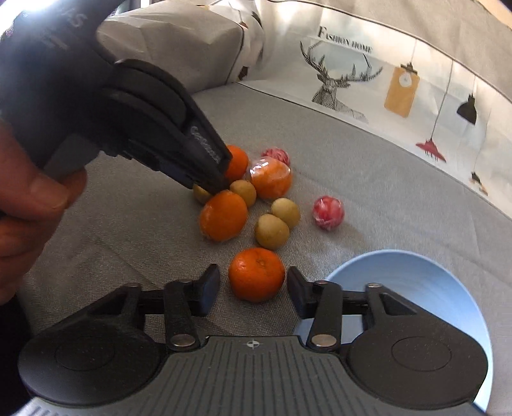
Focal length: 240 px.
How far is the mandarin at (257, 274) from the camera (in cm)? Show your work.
True span ≈ 3.3 cm
Endpoints: (229, 281), (284, 268)
Span in pixels = √((284 - 229)² + (281 - 268)²) = 57 px
Depth = focal length × true span / span in pixels = 240 × 3.3 / 57 = 13.9 cm
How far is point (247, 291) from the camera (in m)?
0.133
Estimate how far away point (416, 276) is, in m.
0.170
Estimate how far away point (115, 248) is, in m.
0.170
